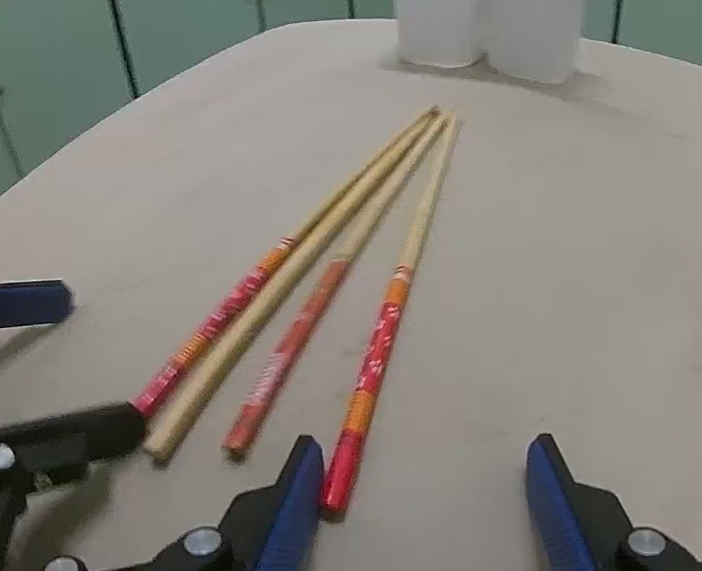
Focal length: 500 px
Taking the spot at pixel column 326, row 349 as the reference, how far behind it is the spot at pixel column 190, row 268 in depth? In centimeters, please. Return JSON.
Answer: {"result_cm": 4.3}
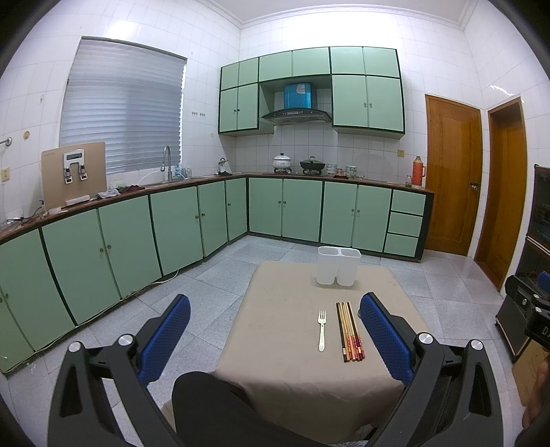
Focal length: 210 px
Taking the spot at pixel column 233, row 333 as the reference, how far behind it is the spot at pixel column 166, row 174 in depth? In centimeters, please. Return JSON.
Answer: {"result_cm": 145.2}
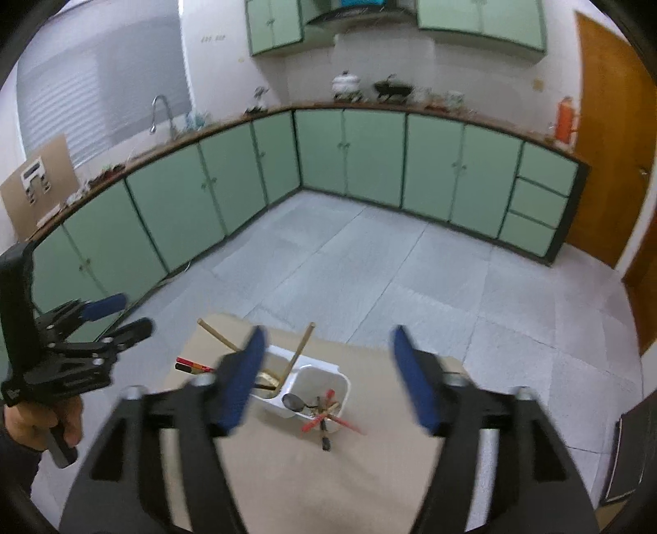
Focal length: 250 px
Taking the spot at pixel column 481, row 86 as the reference, how far behind it is the spot at pixel column 226, row 80 in depth? In centimeters, please. Return JSON.
Answer: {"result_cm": 37.6}
